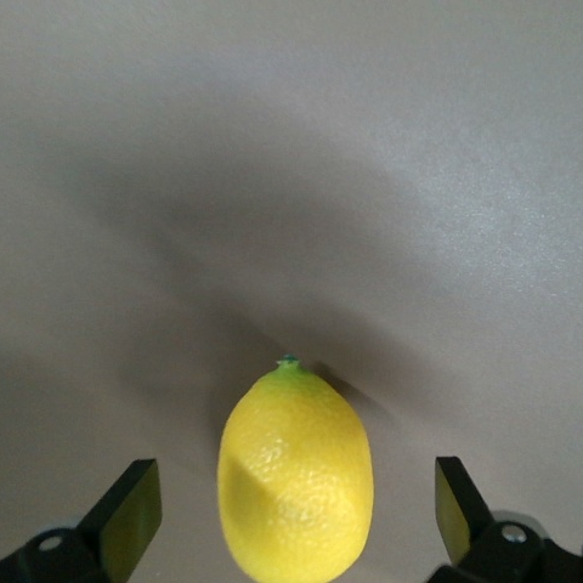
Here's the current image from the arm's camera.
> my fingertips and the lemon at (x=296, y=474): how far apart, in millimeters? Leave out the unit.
6
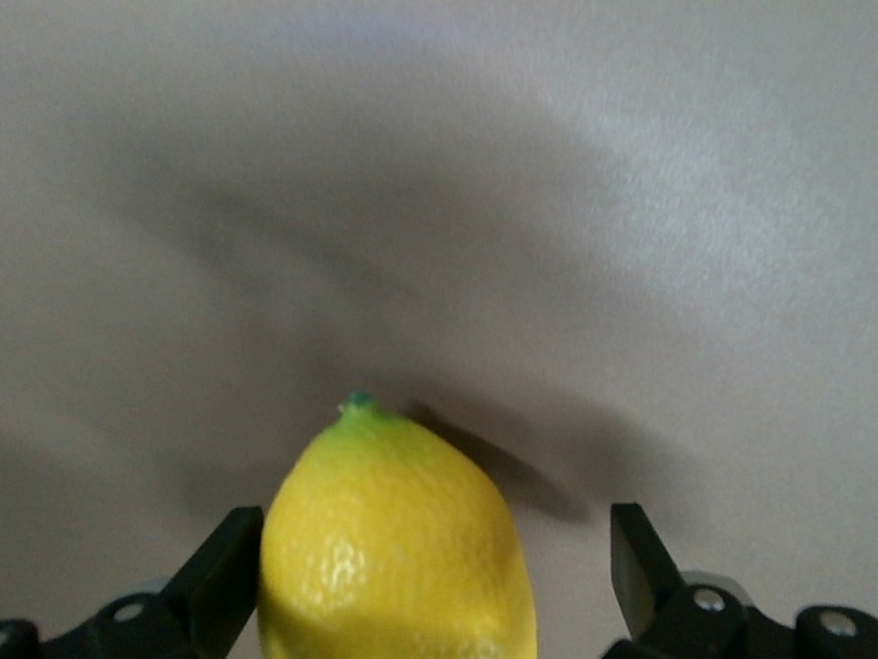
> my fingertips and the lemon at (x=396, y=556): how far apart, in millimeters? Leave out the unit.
53
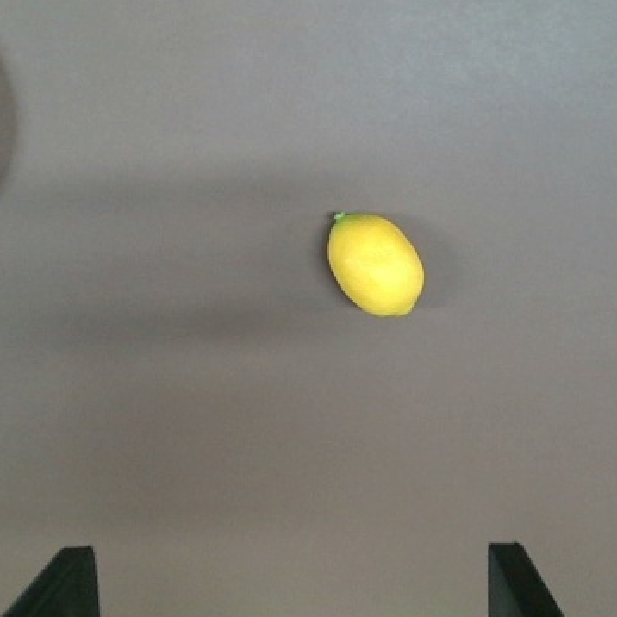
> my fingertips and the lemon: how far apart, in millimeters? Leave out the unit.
335
